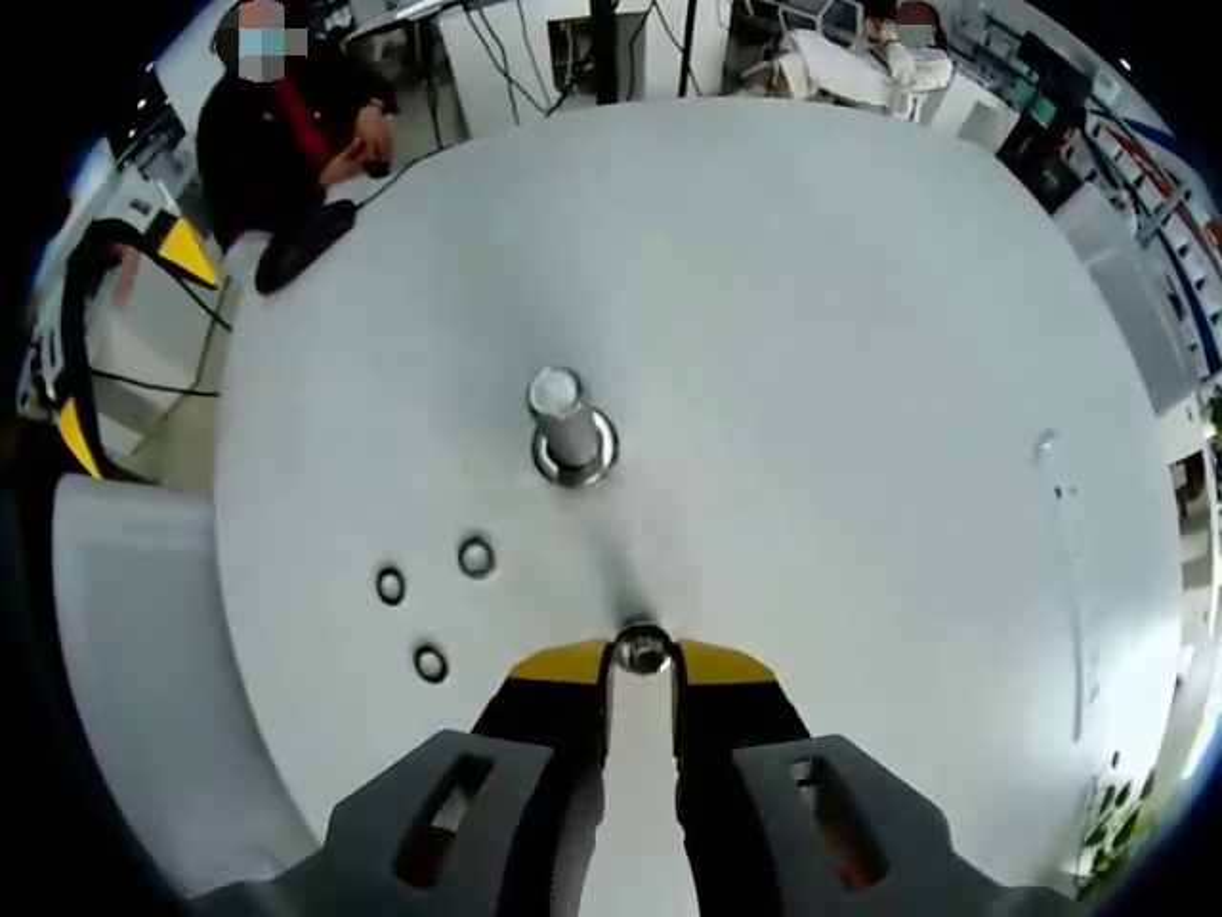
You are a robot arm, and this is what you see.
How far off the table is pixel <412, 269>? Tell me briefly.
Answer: It's 0.000 meters up.
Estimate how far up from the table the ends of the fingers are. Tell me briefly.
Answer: The drop is 0.036 meters.
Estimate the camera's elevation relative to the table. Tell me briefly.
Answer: The camera is at 0.173 meters.
